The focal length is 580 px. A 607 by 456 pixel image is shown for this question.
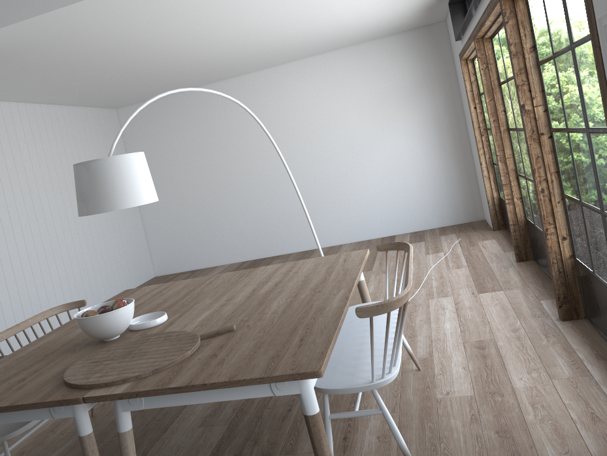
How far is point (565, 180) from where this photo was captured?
12.3 ft

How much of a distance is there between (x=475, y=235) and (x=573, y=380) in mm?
4344

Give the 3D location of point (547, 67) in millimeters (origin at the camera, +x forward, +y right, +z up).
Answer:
(3579, 1478, 979)

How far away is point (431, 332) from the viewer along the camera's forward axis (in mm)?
4341

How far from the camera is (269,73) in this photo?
8.61 metres

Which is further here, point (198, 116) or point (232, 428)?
point (198, 116)

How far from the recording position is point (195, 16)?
4.91 m

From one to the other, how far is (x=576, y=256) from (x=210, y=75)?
18.8ft

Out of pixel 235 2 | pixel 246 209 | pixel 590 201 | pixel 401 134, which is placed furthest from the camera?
pixel 246 209

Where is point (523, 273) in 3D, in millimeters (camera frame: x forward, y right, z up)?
(5339, 1953, -402)

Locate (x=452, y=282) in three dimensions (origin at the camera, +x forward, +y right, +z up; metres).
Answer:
(5.53, 1.38, -0.50)

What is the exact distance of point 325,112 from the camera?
856 centimetres

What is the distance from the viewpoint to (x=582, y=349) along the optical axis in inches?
140

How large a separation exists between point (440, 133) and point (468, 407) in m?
5.77

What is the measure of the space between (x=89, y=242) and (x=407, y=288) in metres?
6.31

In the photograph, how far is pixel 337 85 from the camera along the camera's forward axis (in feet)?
27.7

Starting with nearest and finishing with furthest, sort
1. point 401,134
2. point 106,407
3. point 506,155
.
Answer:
point 106,407 → point 506,155 → point 401,134

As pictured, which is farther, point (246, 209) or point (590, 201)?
point (246, 209)

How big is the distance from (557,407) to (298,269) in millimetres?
1615

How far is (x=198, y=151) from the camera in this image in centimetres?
903

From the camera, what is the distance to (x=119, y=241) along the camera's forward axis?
8.60 m

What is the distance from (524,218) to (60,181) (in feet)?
18.4
